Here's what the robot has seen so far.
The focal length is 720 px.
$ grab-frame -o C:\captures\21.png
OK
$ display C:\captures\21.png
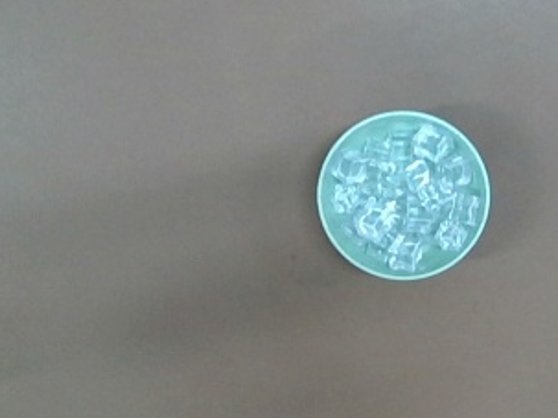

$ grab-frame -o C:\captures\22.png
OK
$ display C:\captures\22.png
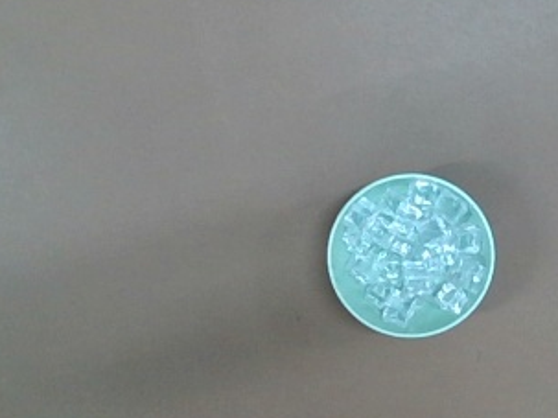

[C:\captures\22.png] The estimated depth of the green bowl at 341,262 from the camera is 58.8 cm.
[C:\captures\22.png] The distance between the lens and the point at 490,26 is 57.6 cm.
